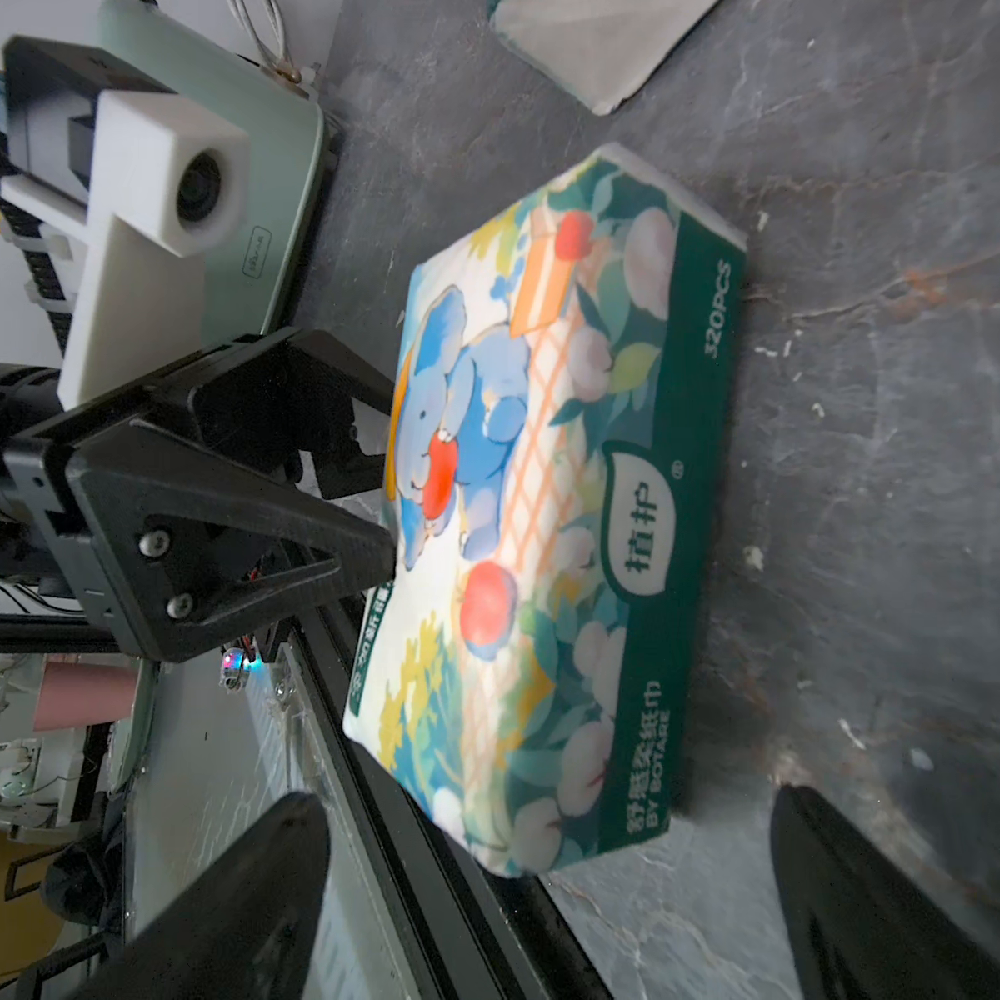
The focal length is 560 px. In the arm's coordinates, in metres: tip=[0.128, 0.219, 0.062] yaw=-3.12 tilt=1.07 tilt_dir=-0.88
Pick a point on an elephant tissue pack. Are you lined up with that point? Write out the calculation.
Elephant tissue pack: pixel (556, 439)
Spot straight below the gripper: (733, 780)
Gap right in the picture ≈ 0.001 m
Gap up in the picture ≈ 0.064 m
Picture right, in the arm's axes = (cos(yaw), sin(yaw)) = (cos(-3.12), sin(-3.12)) = (-1.000, -0.022)
Picture up, in the arm's axes = (-sin(yaw), cos(yaw)) = (0.022, -1.000)
Move = gap right * picture right + gap up * picture up = 0.001 * (-1.000, -0.022) + 0.064 * (0.022, -1.000) = (0.000, -0.064) m
New position = tip + move = (0.128, 0.219) + (0.000, -0.064) = (0.128, 0.155) m
Length of the move = sqrt(0.000^2 + (-0.064)^2) = 0.064 m
Lined up (within 0.02 m)? 0.064 >= 0.02, so no
